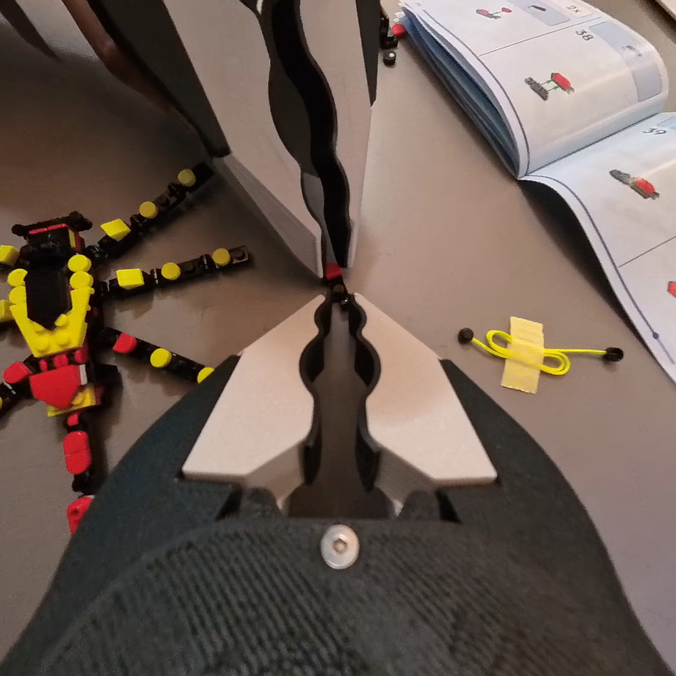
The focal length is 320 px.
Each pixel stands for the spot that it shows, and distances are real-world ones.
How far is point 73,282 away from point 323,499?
13.9 cm

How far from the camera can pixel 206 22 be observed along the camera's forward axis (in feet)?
0.278

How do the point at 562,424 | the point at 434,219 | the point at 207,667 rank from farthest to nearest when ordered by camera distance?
the point at 434,219
the point at 562,424
the point at 207,667

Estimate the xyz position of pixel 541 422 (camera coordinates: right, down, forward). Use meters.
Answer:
(0.091, 0.038, 0.145)

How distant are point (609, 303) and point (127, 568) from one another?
0.673 feet

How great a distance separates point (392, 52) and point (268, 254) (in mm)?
148

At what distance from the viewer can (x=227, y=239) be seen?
0.535 feet

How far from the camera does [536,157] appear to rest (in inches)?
6.56

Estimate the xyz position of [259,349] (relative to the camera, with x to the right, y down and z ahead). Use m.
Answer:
(-0.024, 0.003, 0.098)

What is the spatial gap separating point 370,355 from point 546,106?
0.564 feet

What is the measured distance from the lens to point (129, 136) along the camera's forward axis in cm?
17.5

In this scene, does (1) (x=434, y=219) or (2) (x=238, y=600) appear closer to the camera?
(2) (x=238, y=600)

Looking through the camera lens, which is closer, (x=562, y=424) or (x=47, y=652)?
(x=47, y=652)

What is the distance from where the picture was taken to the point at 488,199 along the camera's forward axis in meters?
0.170

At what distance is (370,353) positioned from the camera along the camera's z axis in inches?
3.91

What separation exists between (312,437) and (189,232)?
138 mm

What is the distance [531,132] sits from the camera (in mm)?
162

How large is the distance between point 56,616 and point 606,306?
0.212m

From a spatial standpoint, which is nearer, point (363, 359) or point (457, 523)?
point (457, 523)

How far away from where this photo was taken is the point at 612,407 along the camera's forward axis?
147 mm

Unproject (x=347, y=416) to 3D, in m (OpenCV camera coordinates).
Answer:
(0.004, 0.035, 0.145)

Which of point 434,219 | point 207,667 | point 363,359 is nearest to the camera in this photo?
point 207,667

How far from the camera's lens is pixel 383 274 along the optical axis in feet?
0.525
